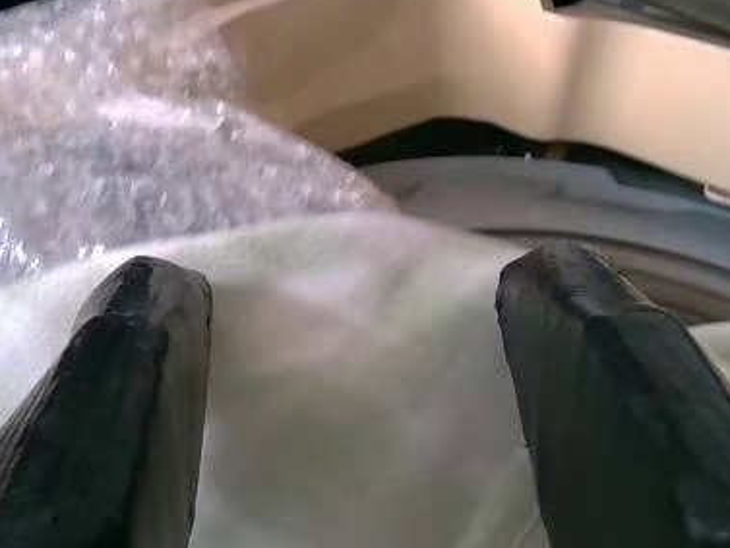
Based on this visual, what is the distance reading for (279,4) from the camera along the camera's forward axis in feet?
1.002

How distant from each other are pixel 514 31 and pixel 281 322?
0.334m

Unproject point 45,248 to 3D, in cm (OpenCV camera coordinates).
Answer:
(-5.8, -0.5, 13.7)

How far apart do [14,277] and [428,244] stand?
0.233 ft

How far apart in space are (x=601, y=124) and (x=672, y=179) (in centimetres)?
4.8

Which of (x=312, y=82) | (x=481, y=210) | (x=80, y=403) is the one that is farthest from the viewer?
(x=481, y=210)

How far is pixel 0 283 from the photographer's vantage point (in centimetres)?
12.8

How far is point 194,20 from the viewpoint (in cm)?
24.7

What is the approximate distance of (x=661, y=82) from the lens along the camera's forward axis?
1.271 feet

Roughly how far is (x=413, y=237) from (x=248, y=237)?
2.6cm

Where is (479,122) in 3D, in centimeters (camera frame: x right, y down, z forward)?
(6.6, -8.7, 44.5)

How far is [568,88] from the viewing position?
0.408 meters

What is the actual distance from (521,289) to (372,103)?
0.298 m

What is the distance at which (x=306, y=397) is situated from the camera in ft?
0.341

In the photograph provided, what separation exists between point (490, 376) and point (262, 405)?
31 mm

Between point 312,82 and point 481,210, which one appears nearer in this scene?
point 312,82

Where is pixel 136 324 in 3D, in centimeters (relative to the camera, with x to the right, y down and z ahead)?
(-2.2, 0.5, 7.5)

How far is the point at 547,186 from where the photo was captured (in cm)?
44.8

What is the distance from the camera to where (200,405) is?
3.70 inches

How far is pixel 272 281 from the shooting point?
0.112 meters

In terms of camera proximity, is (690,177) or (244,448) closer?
(244,448)

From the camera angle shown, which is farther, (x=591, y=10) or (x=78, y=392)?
(x=591, y=10)

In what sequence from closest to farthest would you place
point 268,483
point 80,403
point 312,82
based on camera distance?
point 80,403 → point 268,483 → point 312,82
